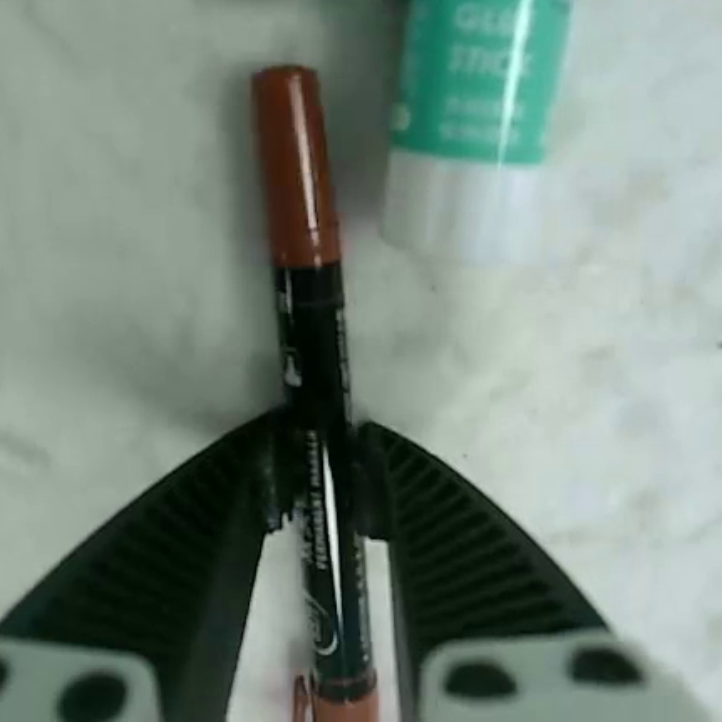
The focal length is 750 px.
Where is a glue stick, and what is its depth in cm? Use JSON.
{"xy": [481, 67], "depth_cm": 10.0}
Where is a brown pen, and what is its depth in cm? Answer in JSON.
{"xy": [302, 238], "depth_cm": 12.0}
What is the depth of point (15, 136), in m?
0.12
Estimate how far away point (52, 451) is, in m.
0.14
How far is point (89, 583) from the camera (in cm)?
9.0
